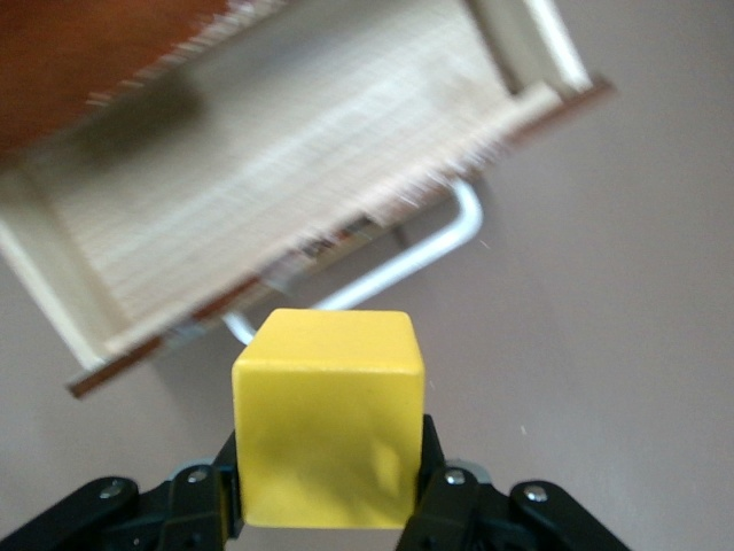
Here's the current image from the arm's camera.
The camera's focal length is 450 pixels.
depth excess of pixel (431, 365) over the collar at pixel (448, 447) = no collar visible
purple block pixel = not visible
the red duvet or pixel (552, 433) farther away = not found
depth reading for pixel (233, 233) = 29.5 cm
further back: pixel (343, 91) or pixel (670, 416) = pixel (670, 416)
